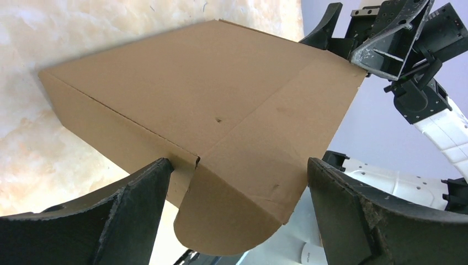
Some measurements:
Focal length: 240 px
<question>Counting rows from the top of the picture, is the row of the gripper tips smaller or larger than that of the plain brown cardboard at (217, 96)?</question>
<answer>The row number is larger for the gripper tips.</answer>
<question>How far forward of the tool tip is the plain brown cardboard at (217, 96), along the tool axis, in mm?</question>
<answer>The plain brown cardboard at (217, 96): 66 mm.</answer>
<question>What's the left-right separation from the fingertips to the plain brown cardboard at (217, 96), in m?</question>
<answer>For the plain brown cardboard at (217, 96): 0.017 m to the left.</answer>
